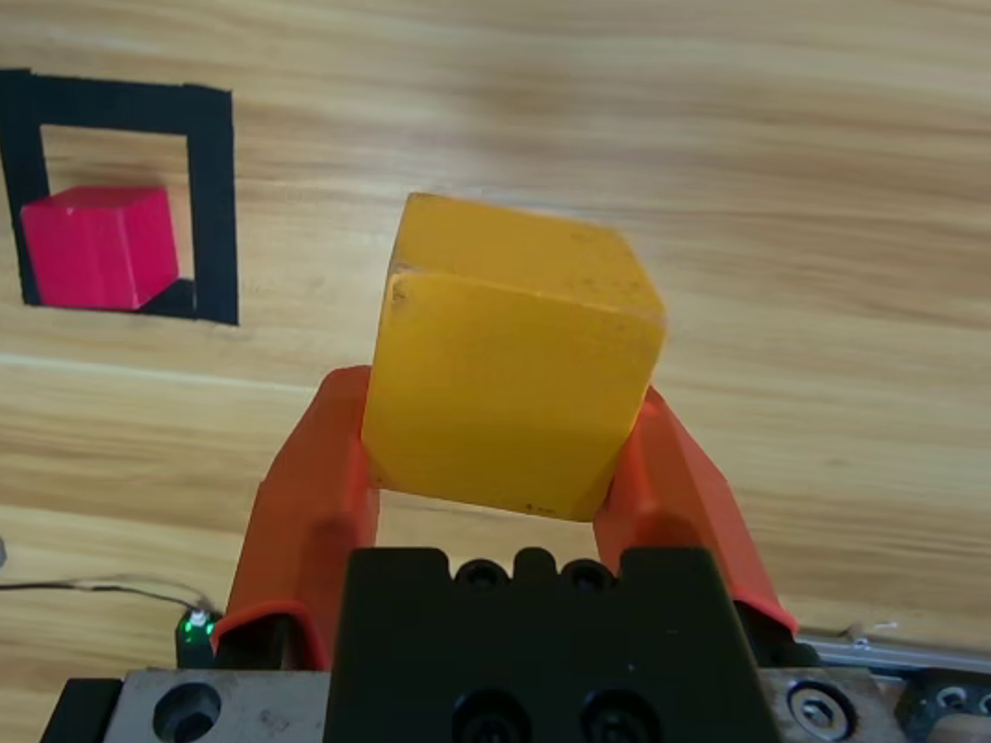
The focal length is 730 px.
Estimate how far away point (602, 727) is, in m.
0.066
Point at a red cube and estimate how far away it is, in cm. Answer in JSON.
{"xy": [97, 247], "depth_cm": 27.0}
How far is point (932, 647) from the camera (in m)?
0.381
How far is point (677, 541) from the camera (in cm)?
10.1
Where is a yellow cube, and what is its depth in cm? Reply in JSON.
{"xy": [508, 354], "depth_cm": 11.1}
